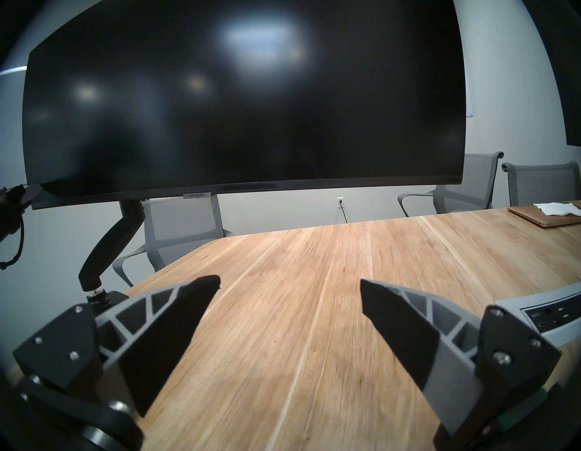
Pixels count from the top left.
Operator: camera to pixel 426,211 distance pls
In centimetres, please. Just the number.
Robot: 195.8
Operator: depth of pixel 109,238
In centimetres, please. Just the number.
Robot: 41.0
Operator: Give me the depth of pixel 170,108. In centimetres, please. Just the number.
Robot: 28.8
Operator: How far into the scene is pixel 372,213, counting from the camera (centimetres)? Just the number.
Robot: 238.4
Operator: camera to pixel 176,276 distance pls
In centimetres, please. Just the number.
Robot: 57.5
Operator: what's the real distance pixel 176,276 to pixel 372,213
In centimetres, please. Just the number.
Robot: 220.1
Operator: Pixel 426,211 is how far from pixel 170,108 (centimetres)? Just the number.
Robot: 221.8
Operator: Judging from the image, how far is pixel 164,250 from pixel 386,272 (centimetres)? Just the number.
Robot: 122.1
